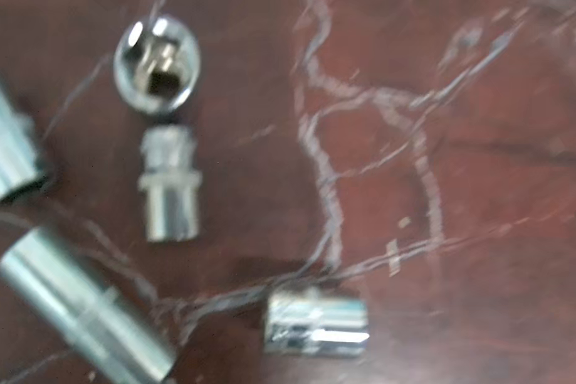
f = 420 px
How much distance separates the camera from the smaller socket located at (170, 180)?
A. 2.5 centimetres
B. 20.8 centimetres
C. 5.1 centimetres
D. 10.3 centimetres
D.
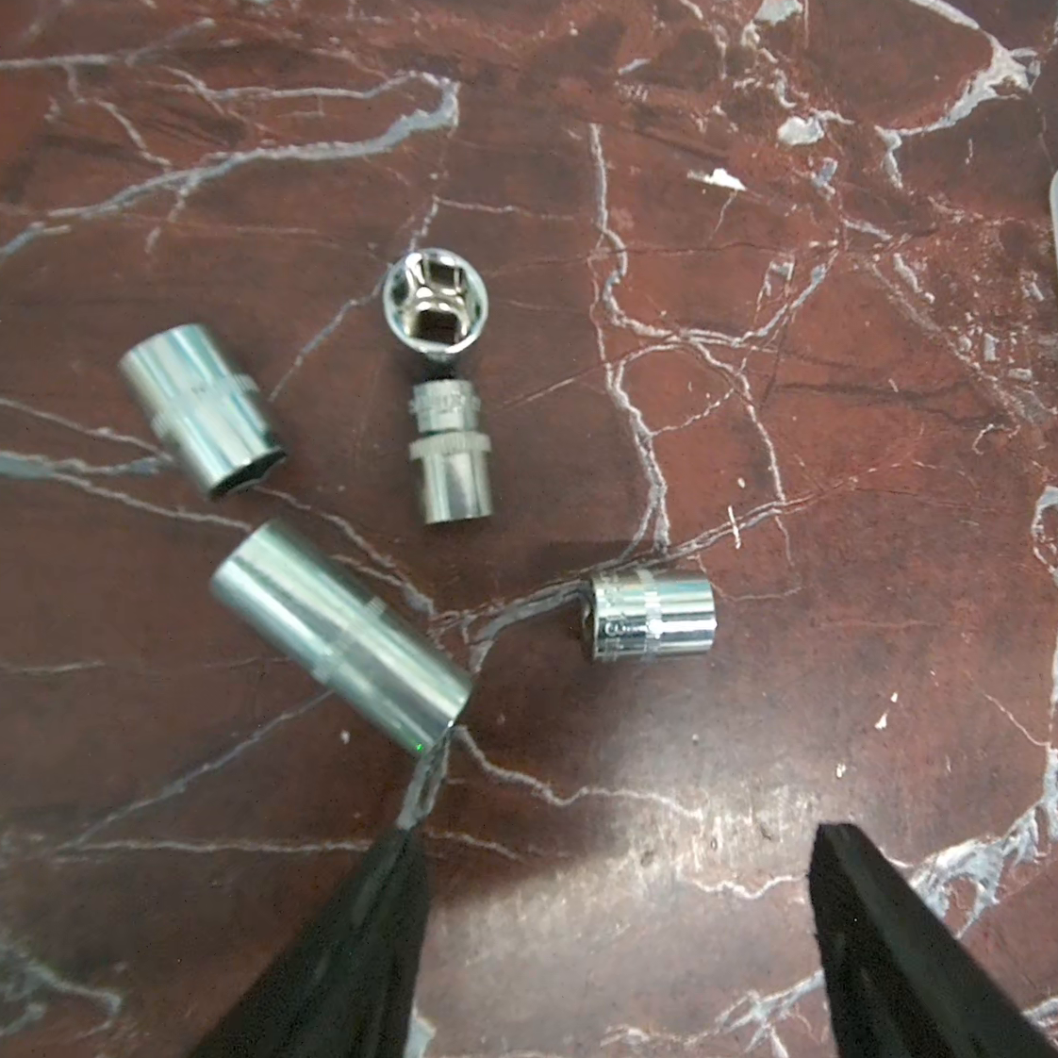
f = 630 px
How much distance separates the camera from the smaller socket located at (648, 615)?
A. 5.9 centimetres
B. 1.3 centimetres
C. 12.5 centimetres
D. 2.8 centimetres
C.
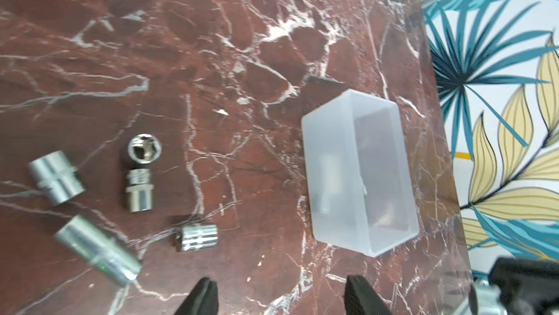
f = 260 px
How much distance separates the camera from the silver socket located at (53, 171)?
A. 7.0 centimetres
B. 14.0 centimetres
B.
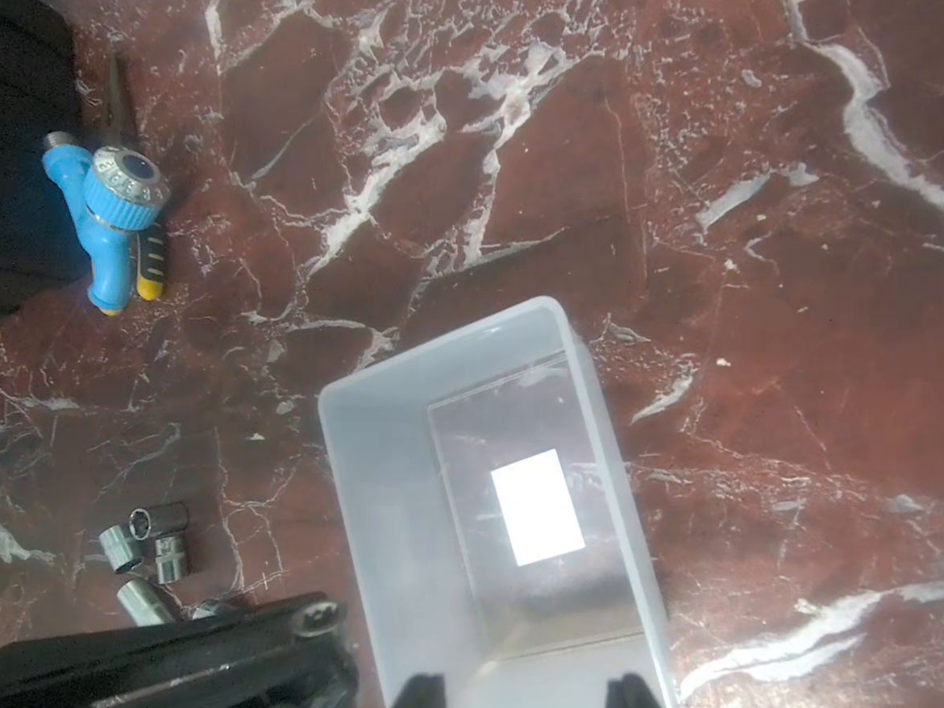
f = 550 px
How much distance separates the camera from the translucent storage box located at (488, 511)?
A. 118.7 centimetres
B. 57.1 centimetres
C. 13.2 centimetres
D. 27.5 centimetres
D.
